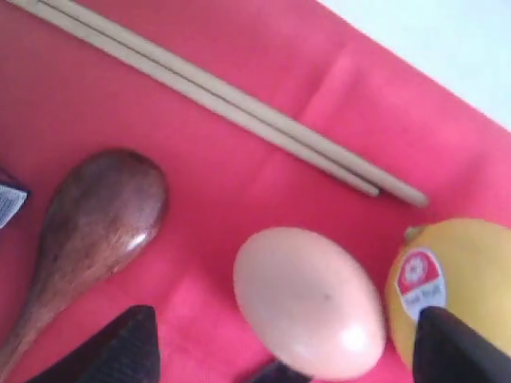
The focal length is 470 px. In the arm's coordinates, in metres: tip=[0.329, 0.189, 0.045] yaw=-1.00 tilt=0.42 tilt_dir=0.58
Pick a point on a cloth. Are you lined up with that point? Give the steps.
Cloth: pixel (62, 102)
Going straight down, the gripper lands at: (288, 323)
Offset right in the image ≈ -0.090 m
Offset up in the image ≈ 0.078 m
Image right, in the arm's axes = (cos(yaw), sin(yaw)) = (cos(-1.00), sin(-1.00)) = (0.540, -0.841)
Image up, in the arm's axes = (-sin(yaw), cos(yaw)) = (0.841, 0.540)
Move = offset right · image right + offset up · image up = -0.090 · (0.540, -0.841) + 0.078 · (0.841, 0.540) = (0.017, 0.118) m
Goal = tip + move = (0.329, 0.189) + (0.017, 0.118) = (0.346, 0.307) m
Distance to move = √(0.017² + 0.118²) = 0.119 m
Lined up (within 0.02 m)? 0.119 ≥ 0.02, so no
